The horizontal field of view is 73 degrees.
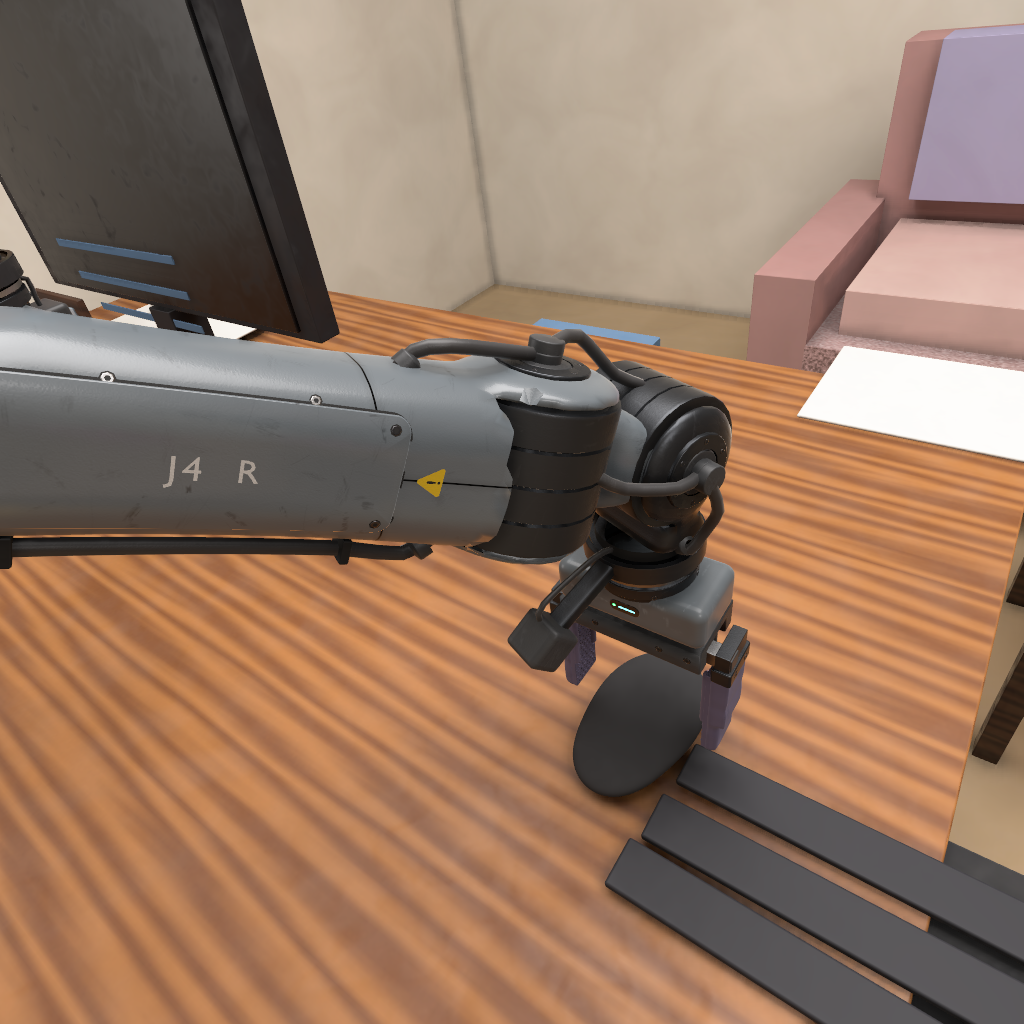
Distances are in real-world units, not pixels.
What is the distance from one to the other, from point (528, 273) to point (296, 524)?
3303mm

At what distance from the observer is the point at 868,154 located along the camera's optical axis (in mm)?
2257

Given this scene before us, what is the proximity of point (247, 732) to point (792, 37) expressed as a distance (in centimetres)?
260.5

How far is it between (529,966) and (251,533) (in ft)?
1.09

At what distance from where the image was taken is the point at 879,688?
1.733ft

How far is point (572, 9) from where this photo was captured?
252.9 cm

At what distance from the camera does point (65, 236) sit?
0.97 meters

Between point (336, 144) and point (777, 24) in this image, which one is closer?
point (777, 24)

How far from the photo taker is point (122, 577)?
0.75 metres

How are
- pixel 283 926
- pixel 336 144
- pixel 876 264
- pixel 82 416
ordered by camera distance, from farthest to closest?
pixel 336 144, pixel 876 264, pixel 283 926, pixel 82 416

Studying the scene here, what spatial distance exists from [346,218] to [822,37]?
1720 millimetres

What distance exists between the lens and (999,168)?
66.75 inches

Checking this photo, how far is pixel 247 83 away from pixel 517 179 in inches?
106.06

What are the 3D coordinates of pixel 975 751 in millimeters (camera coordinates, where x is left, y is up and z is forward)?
(-848, -438, 1257)

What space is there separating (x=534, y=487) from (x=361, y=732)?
36.3cm

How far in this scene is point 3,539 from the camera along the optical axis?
20.2 cm

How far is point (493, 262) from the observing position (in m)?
3.41

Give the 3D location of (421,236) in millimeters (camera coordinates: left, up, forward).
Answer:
(393, 1198, 2985)

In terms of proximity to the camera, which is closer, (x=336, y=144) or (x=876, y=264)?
(x=876, y=264)

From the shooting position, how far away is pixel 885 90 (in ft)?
7.01

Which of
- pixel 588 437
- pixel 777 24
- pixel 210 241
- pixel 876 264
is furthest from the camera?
pixel 777 24

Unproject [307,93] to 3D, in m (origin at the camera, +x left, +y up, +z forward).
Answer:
(0.704, 1.442, 2.365)

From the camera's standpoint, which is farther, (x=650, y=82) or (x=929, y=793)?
(x=650, y=82)
